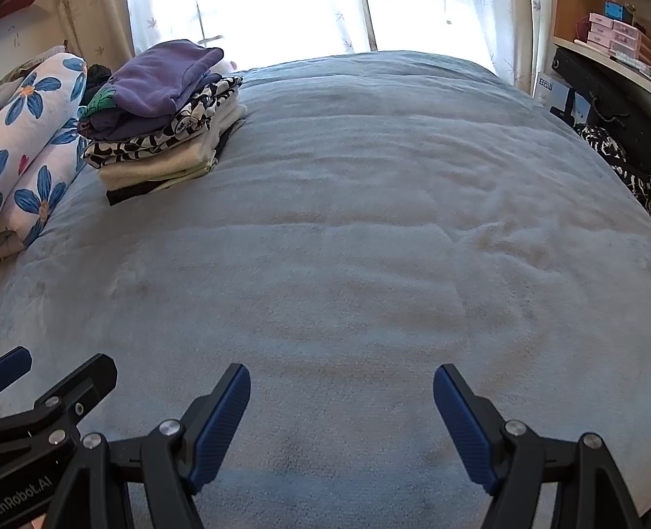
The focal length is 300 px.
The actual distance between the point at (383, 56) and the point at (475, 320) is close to 112.1 centimetres.
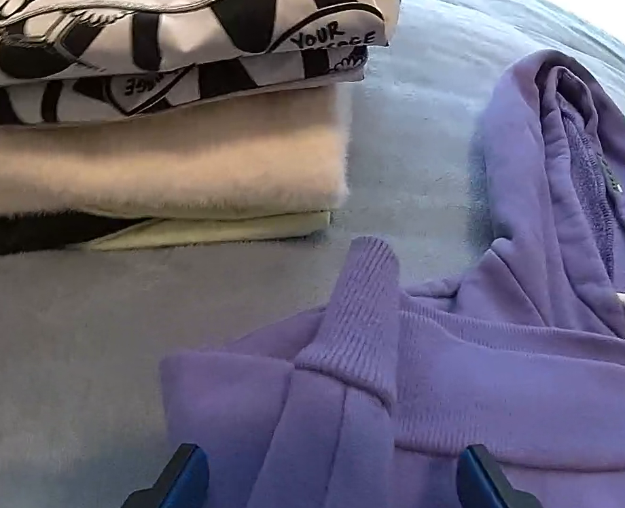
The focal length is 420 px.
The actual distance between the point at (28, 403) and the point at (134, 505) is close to 11.4 centimetres.
